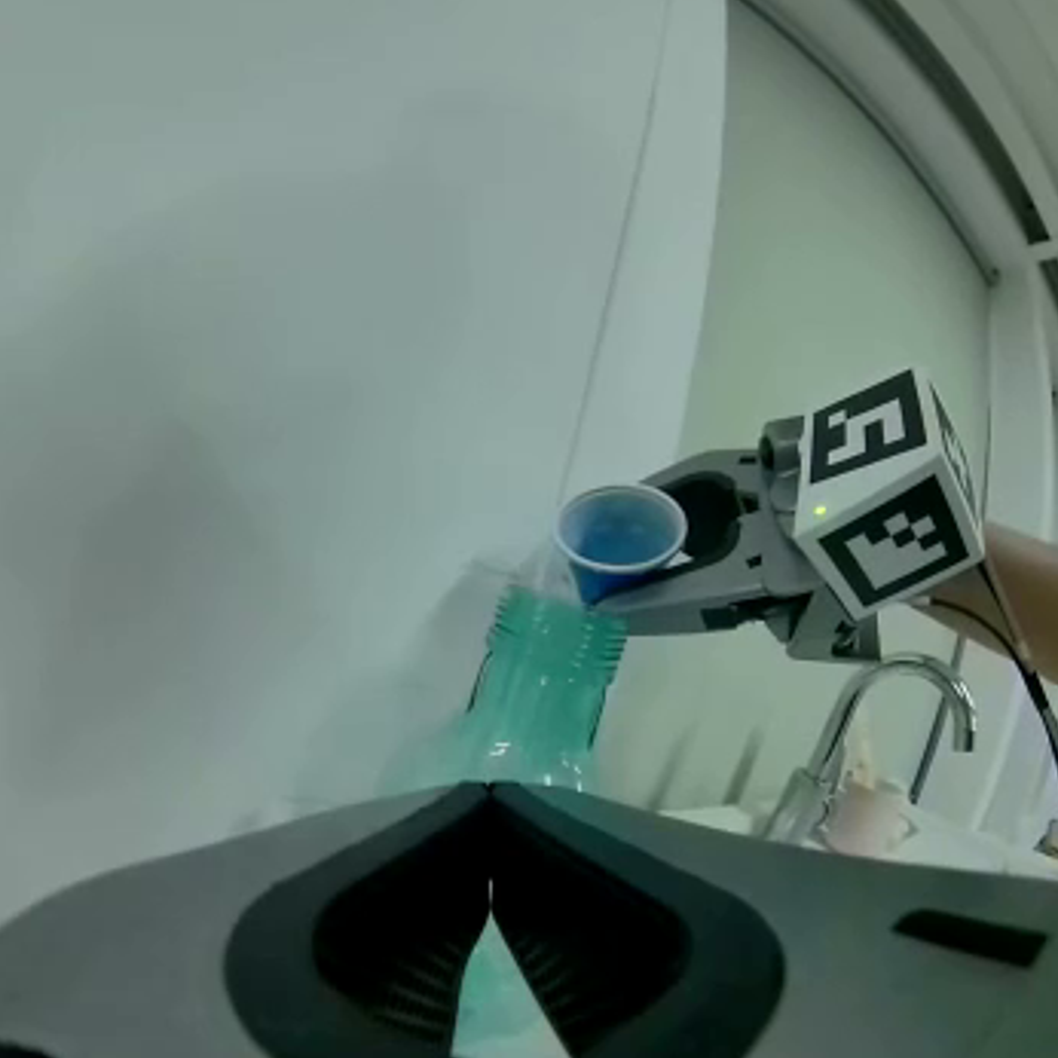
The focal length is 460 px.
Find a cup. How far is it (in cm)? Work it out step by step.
Position in the image: (622, 539)
Edge pixels: (566, 558), (681, 507)
Apparent span = √((681 - 566)² + (558 - 507)²) = 126 px
Real span ≈ 7.3 cm
Depth = focal length · real span / apparent span = 460 · 7.3 / 126 = 26.7 cm
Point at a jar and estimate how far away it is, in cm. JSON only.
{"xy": [539, 677], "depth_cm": 19.0}
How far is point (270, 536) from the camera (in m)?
0.280
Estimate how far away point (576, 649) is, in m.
0.193
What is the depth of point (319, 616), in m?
0.292
